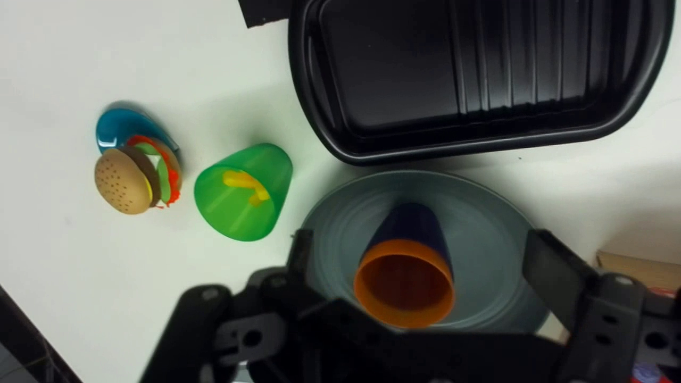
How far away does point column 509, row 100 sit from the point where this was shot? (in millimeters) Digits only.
311

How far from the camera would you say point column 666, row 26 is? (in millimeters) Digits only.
244

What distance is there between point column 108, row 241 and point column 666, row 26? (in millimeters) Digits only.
617

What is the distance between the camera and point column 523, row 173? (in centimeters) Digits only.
34.2

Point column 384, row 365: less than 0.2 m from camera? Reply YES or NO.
YES.

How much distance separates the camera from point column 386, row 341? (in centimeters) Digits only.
8.5

